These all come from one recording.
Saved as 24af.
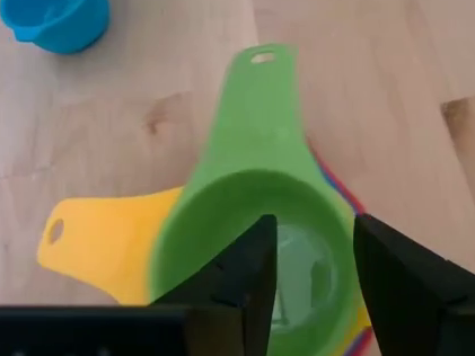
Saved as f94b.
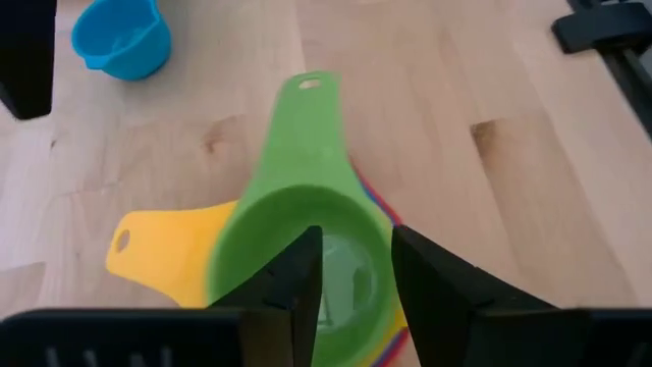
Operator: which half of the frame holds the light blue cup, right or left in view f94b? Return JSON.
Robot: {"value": "left"}
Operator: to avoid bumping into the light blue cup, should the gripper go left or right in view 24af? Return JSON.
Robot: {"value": "right"}
